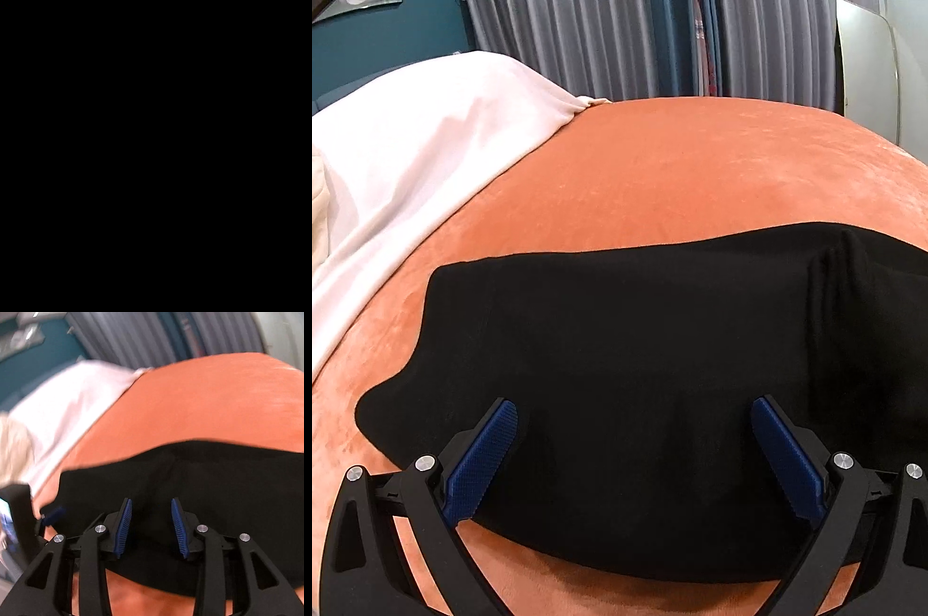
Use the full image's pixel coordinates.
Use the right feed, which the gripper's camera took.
point x=794, y=395 depth estimate - 11.2 cm.
the white sheet at pixel x=434, y=142 z-depth - 39.9 cm.
range to the black knit pants at pixel x=657, y=379 - 12.5 cm.
point x=743, y=385 distance from viewpoint - 11.7 cm.
front-most of point x=586, y=223, the orange velvet bedspread at pixel x=704, y=171 - Point x=586, y=223.
depth order point x=744, y=121 vs point x=659, y=312 - farther - Point x=744, y=121.
distance from the black knit pants at pixel x=657, y=379 to point x=659, y=312 - 3.7 cm.
